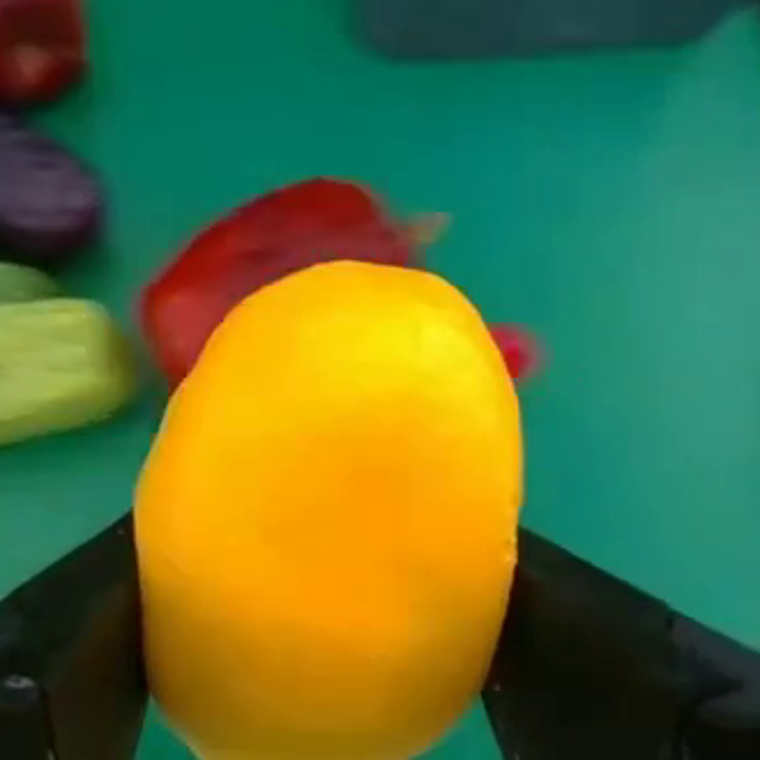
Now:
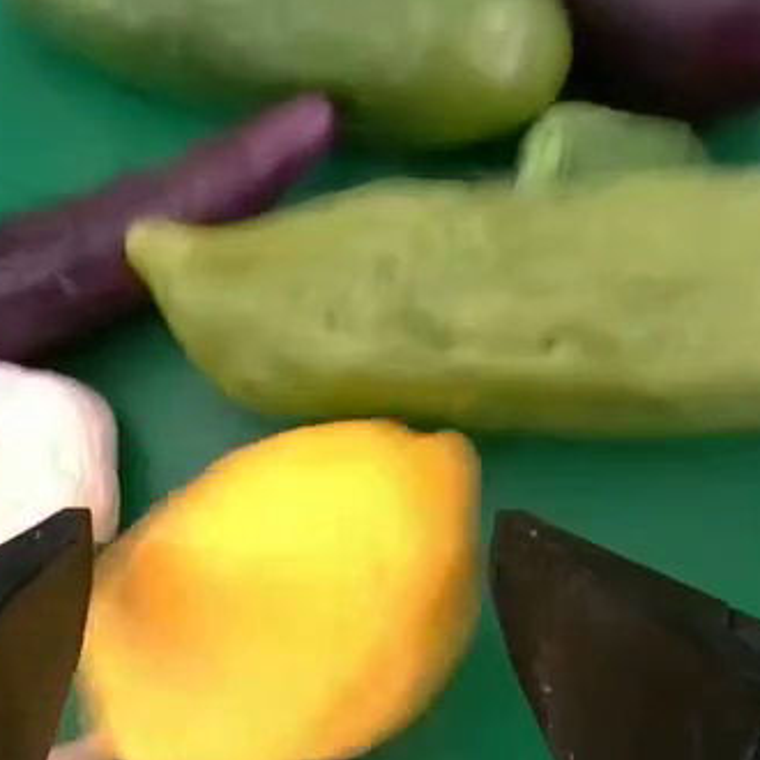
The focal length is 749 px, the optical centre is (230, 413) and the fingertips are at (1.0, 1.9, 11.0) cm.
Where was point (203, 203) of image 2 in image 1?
out of view
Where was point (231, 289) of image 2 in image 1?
out of view
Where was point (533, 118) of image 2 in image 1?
out of view
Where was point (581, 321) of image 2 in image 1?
out of view
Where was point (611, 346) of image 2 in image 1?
out of view
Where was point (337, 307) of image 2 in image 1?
out of view
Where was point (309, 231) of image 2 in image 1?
out of view
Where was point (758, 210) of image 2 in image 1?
[37, 323]
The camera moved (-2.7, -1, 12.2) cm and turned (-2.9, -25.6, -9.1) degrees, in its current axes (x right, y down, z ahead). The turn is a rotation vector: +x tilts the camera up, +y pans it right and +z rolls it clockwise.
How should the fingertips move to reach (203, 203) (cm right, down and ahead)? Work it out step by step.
In image 1: out of view, so can't triangulate
Estimated depth ≈ 14.5 cm
Right of the camera = (x − centre x) × depth / focal length = (203 − 230) × 14.5 / 749 = -0.5 cm
Down from the camera = (y − centre y) × depth / focal length = (203 − 413) × 14.5 / 749 = -4.1 cm
Offset = (right, down, depth) − fingertips = (-0.5, -4.1, 14.5) − (1.0, 1.9, 11.0) = (-1.5, -6.0, 3.5) cm
Would closing now pinch that exact spot? no
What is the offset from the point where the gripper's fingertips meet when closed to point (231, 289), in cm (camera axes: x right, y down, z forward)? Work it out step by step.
In image 1: out of view, so can't triangulate
Estimated depth ≈ 12.9 cm
Right of the camera = (x − centre x) × depth / focal length = (231 − 230) × 12.9 / 749 = 0.0 cm
Down from the camera = (y − centre y) × depth / focal length = (289 − 413) × 12.9 / 749 = -2.1 cm
Offset = (right, down, depth) − fingertips = (0.0, -2.1, 12.9) − (1.0, 1.9, 11.0) = (-1.0, -4.0, 1.9) cm
Would closing now pinch that exact spot? no
